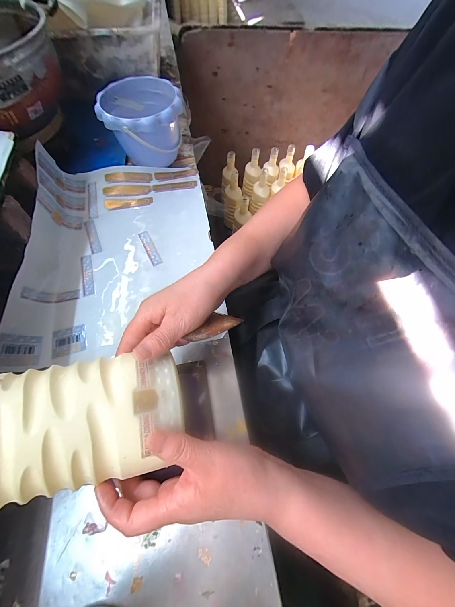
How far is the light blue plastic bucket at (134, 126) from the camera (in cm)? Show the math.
Endpoints: (138, 76), (138, 166)
Physical span ≈ 18.4 cm
Span in pixels = 166 − 76 = 90 px
Focal length ≈ 240 px
Distance from the camera = focal length × physical span ÷ span in pixels = 240 × 18.4 ÷ 90 = 49.1 cm
